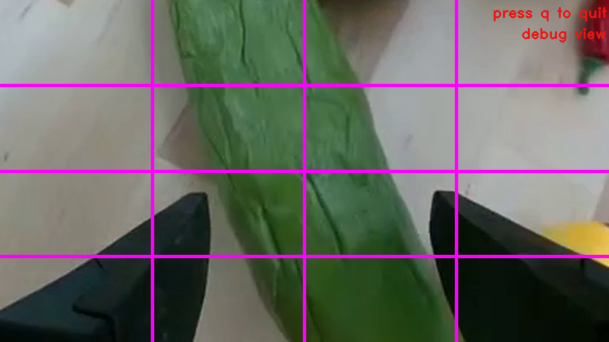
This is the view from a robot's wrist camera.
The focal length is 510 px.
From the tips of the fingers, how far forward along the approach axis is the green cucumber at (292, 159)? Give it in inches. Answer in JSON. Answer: {"value_in": 0.4}
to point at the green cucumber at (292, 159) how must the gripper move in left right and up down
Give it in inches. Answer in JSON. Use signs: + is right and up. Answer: {"right_in": -0.3, "up_in": 0.4}
